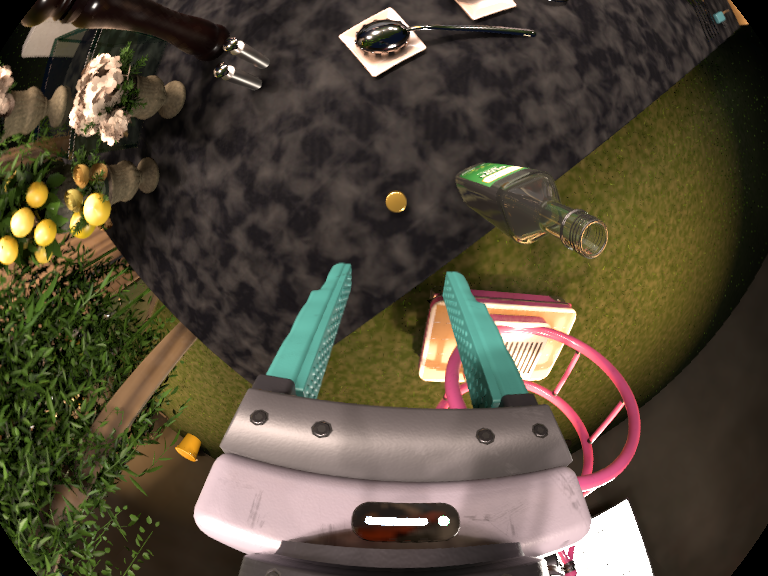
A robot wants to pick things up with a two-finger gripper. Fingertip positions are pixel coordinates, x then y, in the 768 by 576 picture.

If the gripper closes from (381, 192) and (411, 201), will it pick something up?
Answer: Yes

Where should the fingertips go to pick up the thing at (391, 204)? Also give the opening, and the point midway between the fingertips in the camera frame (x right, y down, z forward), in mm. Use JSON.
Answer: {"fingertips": [[379, 200], [412, 200]], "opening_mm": 51, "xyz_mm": [19, -135, 405]}

